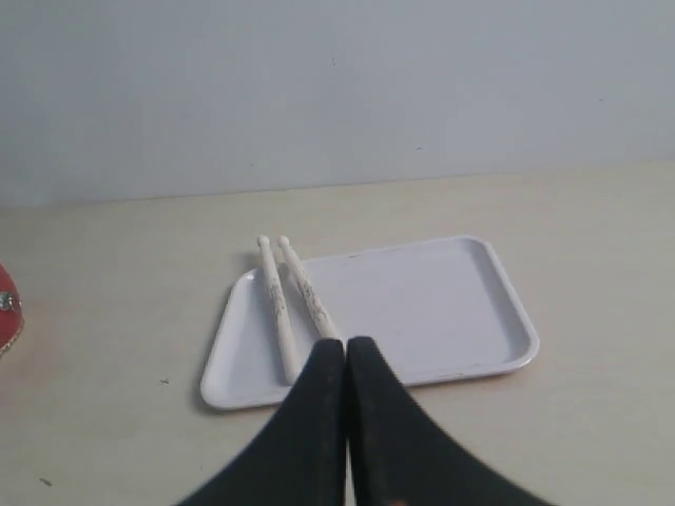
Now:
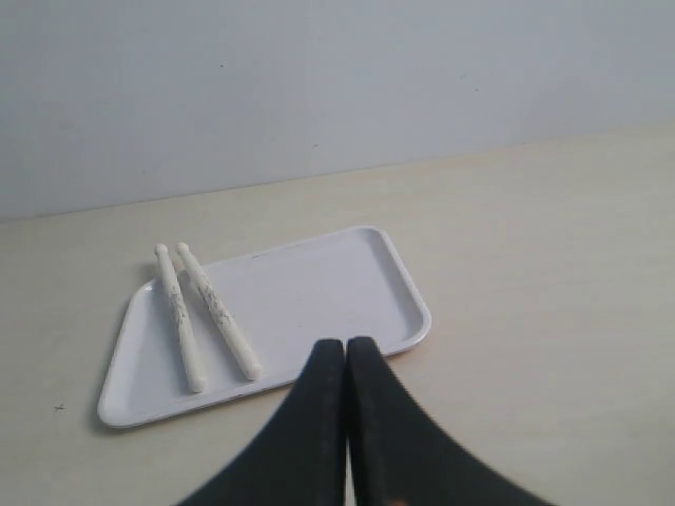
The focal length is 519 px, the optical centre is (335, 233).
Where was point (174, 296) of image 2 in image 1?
[274, 288]
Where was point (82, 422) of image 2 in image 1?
[186, 398]
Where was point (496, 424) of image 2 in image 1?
[607, 465]
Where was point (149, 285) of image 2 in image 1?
[251, 273]
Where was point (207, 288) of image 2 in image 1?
[305, 283]
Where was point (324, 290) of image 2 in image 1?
[422, 298]
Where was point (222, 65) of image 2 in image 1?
[336, 65]
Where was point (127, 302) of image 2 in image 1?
[229, 287]
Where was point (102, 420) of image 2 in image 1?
[204, 399]
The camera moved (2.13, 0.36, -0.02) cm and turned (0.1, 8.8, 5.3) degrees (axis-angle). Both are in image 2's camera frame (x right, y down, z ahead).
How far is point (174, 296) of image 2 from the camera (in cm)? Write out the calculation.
Same point in image 1: (274, 288)
Lens distortion: small
With the camera's turn undone = (274, 288) rotated by (-0.1, -8.8, -5.3) degrees = (197, 300)
Shift in x = 197 - 174 = 23 px
Pixels from centre = 197 - 335 = -138 px
Depth = (focal length * move right - pixels from centre * move ahead) / shift = (519 * 2.13 - (-138) * (-0.02)) / 23 = (1105.47 - 2.76) / 23 = 1102.71 / 23 = 47.9 cm
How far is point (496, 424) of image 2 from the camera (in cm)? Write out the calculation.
Same point in image 1: (607, 465)
Lens distortion: small
With the camera's turn undone = (607, 465) rotated by (-0.1, -8.8, -5.3) degrees = (531, 430)
Shift in x = 531 - 496 = 35 px
Pixels from centre = 531 - 335 = 196 px
Depth = (focal length * move right - pixels from centre * move ahead) / shift = (519 * 2.13 - 196 * (-0.02)) / 35 = (1105.47 - (-3.92)) / 35 = 1109.39 / 35 = 31.7 cm
